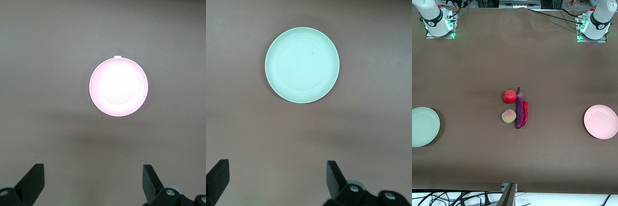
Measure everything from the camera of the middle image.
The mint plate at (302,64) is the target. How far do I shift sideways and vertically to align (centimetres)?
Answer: Right: 5.2cm / up: 13.8cm.
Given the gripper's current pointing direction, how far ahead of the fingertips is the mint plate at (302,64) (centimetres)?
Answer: 37.2cm.
